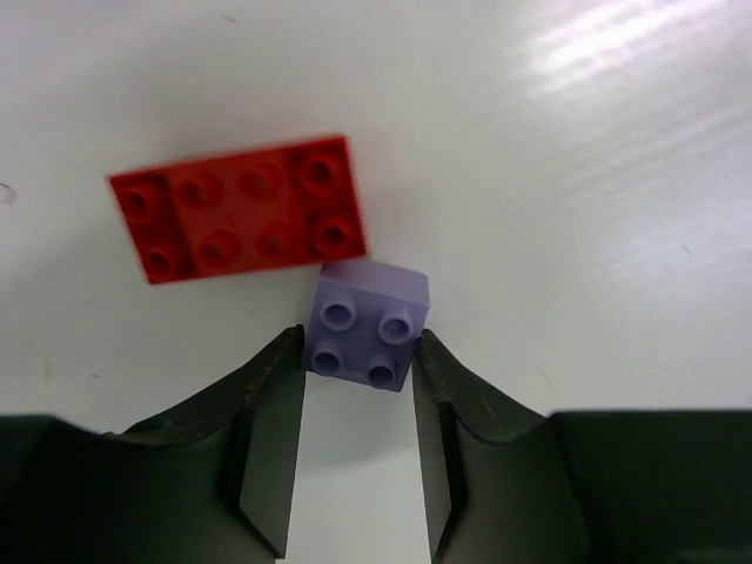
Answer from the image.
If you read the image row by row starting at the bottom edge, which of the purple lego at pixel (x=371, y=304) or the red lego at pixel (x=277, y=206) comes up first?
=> the purple lego
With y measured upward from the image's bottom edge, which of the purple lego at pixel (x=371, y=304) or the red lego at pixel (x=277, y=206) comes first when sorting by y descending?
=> the red lego
